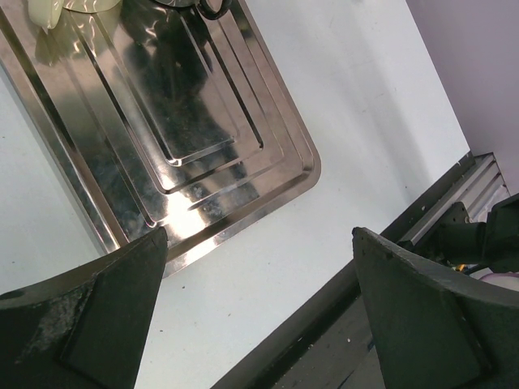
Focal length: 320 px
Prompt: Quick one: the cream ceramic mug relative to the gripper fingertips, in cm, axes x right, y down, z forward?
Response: (-16.4, -15.9, 9.4)

